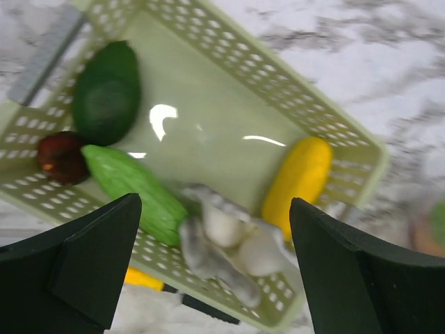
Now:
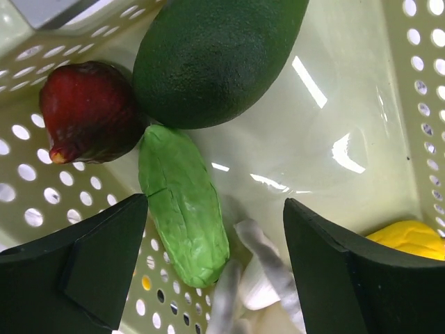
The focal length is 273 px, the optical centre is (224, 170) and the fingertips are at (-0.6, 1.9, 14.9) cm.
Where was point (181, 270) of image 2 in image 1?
[155, 231]
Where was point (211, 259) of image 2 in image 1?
[169, 213]
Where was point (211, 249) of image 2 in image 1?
[165, 207]
